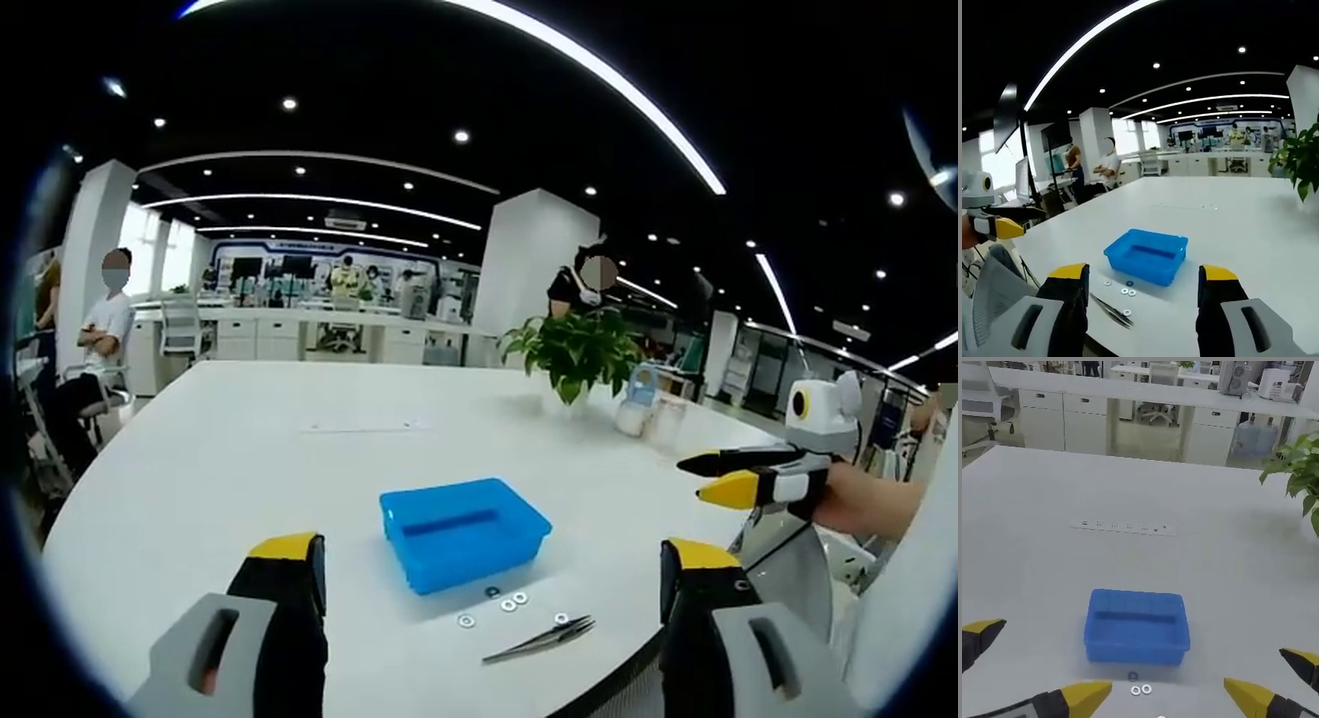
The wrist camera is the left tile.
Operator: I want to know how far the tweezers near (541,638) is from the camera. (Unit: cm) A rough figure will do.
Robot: 23 cm
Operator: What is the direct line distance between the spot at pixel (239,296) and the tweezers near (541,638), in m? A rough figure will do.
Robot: 5.85 m
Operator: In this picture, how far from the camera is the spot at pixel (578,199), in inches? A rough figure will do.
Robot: 125 in
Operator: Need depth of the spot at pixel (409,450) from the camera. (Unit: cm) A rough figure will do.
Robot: 55 cm
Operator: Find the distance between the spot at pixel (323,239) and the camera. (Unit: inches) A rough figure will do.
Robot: 193 in
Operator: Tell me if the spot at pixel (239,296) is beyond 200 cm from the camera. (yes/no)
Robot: yes
